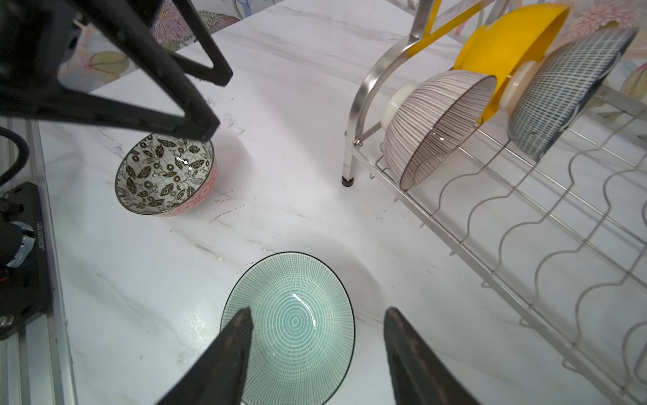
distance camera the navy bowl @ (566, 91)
roughly 185 millimetres
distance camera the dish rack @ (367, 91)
roughly 194 millimetres
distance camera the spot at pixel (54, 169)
roughly 352 millimetres
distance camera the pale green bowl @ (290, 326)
roughly 239 millimetres
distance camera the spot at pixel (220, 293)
roughly 259 millimetres
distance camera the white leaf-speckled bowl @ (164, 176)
roughly 314 millimetres
